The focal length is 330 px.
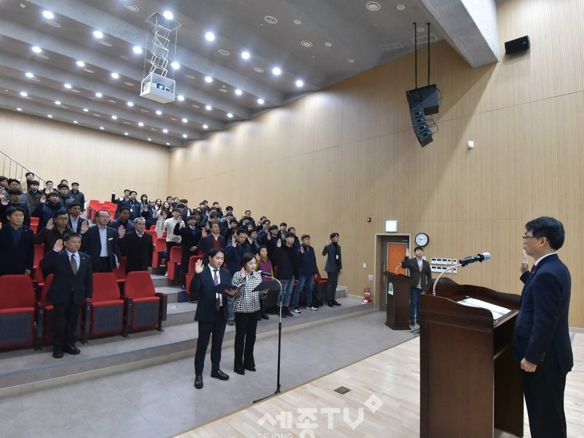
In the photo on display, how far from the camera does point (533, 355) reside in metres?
1.58

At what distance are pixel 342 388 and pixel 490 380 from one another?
1.69m

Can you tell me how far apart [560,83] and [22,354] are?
8540mm

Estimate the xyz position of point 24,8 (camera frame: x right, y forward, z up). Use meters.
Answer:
(-5.21, 6.84, 4.11)

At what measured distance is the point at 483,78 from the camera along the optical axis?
21.0 ft

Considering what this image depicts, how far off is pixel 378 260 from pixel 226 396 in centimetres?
535

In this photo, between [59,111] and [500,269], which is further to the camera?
[59,111]

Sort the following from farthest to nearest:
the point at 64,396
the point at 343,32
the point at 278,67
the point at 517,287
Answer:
the point at 278,67 → the point at 343,32 → the point at 517,287 → the point at 64,396

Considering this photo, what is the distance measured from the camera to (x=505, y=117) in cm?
604

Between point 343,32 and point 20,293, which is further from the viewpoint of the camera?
point 343,32

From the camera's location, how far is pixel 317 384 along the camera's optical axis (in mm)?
3275

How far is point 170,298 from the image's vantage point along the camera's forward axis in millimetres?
5785

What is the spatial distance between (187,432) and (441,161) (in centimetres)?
650

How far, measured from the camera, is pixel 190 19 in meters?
6.95

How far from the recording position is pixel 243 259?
12.3 ft

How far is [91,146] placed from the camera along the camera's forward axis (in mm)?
13975

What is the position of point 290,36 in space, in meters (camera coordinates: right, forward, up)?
(-0.01, 7.39, 4.02)

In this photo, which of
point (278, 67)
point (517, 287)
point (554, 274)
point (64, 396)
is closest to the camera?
point (554, 274)

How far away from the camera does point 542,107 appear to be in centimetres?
566

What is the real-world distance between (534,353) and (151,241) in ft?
16.0

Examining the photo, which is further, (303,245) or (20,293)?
(303,245)

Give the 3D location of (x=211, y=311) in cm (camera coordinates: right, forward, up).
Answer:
(-84, 353, -97)

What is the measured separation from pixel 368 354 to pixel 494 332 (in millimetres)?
2770
